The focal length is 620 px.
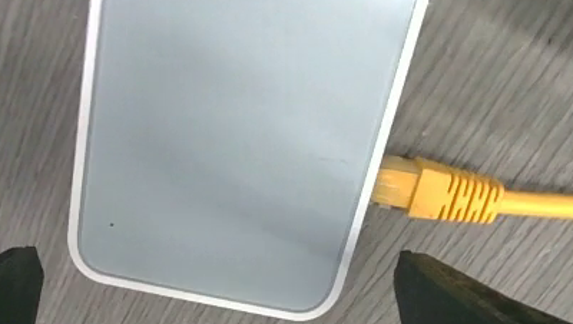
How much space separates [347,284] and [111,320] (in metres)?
0.072

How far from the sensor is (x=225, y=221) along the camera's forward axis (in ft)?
0.480

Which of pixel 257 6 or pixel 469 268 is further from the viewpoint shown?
pixel 469 268

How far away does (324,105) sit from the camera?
0.450 feet

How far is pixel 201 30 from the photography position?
131 mm

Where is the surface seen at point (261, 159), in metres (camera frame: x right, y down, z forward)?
(-0.006, 0.000, 0.141)

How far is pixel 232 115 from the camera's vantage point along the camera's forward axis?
137 mm

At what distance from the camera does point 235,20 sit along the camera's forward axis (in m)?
0.130

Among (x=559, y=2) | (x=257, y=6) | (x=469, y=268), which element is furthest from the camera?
(x=469, y=268)

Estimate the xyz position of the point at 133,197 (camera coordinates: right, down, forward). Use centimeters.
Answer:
(-3.6, 0.8, 14.4)

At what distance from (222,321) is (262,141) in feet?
0.229

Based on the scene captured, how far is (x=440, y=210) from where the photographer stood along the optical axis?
155 mm

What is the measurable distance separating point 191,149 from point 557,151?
0.314 ft

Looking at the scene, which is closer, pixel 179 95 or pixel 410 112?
pixel 179 95

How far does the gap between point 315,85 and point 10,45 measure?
8.0 centimetres

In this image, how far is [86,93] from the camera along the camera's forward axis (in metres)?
0.137

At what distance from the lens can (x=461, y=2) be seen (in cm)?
15.3

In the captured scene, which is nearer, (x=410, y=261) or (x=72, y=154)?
(x=410, y=261)

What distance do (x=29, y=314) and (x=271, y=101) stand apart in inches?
2.89

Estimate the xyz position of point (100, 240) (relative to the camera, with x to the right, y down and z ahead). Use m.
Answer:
(-0.046, 0.019, 0.148)

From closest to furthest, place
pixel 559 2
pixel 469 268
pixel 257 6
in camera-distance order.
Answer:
pixel 257 6 < pixel 559 2 < pixel 469 268

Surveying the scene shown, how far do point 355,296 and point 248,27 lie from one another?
88 mm

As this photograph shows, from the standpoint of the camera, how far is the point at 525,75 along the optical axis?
0.160m
